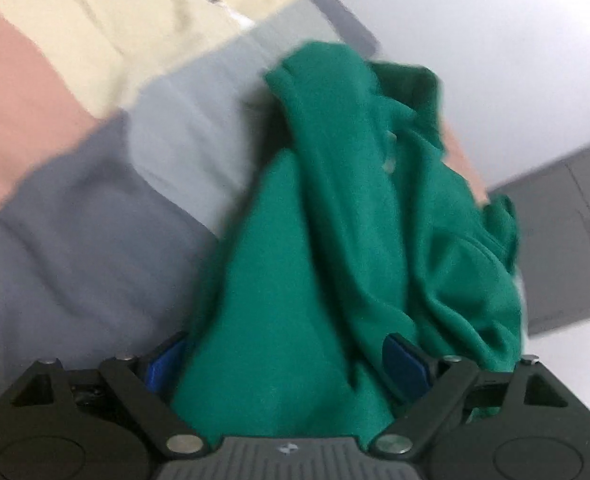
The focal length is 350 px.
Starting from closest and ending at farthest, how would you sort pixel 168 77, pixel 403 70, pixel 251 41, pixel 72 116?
pixel 72 116 < pixel 168 77 < pixel 251 41 < pixel 403 70

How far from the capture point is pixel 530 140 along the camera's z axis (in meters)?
1.566

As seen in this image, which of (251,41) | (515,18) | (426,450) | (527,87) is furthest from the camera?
(527,87)

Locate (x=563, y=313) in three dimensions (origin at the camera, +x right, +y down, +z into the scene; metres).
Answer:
(1.113, 0.282, 1.124)

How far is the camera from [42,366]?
0.080 meters

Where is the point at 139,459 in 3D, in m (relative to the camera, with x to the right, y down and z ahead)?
(-0.029, 0.040, 0.051)

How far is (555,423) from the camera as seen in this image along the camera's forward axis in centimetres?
5.5

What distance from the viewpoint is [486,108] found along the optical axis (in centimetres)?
153.2

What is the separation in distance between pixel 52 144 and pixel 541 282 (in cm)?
169.1

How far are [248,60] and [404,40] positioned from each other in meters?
1.454

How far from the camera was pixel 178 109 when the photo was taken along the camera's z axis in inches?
8.74

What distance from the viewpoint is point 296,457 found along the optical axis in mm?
57

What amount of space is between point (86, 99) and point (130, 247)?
97 millimetres

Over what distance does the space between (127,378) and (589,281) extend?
5.396ft

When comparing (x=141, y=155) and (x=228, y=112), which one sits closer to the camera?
(x=141, y=155)

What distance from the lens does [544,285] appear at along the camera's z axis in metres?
1.273

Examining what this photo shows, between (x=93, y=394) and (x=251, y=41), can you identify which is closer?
(x=93, y=394)

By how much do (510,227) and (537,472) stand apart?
1.840 ft

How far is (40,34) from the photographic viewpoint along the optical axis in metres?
0.149

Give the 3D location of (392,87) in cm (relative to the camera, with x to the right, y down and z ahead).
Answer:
(12.7, -20.0, 42.1)

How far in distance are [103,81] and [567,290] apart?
64.65 inches

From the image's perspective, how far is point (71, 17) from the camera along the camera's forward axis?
167 millimetres

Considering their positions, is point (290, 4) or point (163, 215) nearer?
point (163, 215)
